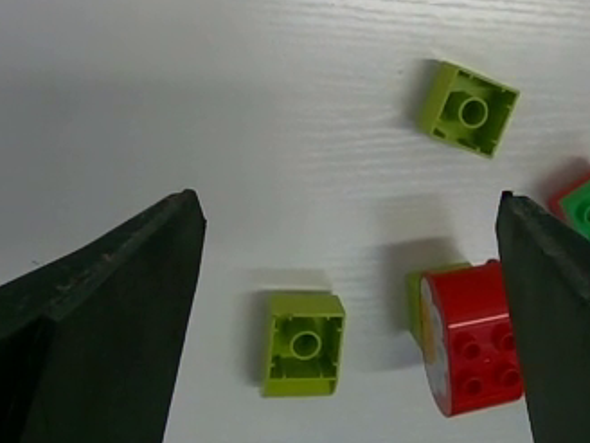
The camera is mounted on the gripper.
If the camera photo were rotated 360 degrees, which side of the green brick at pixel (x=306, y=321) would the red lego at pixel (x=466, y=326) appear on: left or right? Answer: Right
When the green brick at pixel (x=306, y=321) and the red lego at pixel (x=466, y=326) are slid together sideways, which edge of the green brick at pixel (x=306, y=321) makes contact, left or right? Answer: Right
